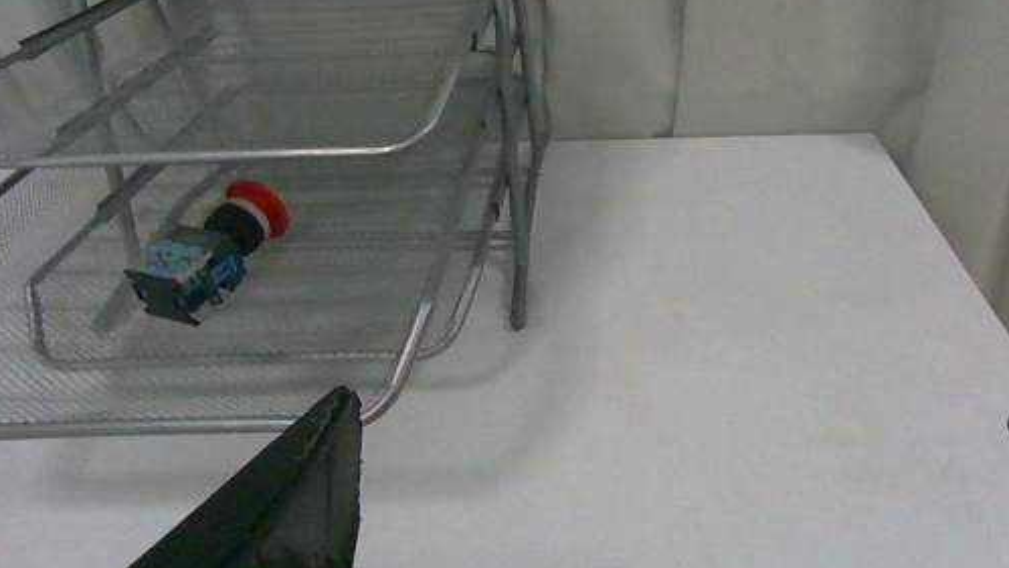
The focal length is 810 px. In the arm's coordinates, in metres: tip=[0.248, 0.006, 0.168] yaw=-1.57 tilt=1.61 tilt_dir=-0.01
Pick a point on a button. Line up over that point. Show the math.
Button: pixel (201, 253)
Where the gripper would land: below the image
Error right in the image ~ -0.216 m
Error up in the image ~ 0.280 m
Image right, in the arm's axes = (cos(yaw), sin(yaw)) = (cos(-1.57), sin(-1.57)) = (0.001, -1.000)
Image up, in the arm's axes = (-sin(yaw), cos(yaw)) = (1.000, 0.001)
Move = error right * image right + error up * image up = -0.216 * (0.001, -1.000) + 0.280 * (1.000, 0.001) = (0.280, 0.216) m
New position = tip + move = (0.248, 0.006) + (0.280, 0.216) = (0.528, 0.222) m
Distance to move = sqrt(0.280**2 + 0.216**2) = 0.354 m
Already lined up (within 0.02 m)? 0.354 >= 0.02, so no
